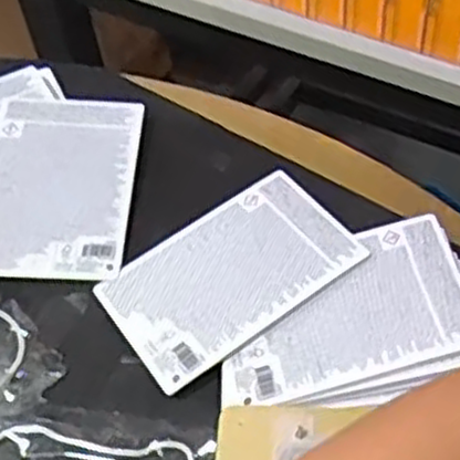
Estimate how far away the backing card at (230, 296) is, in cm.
59.2
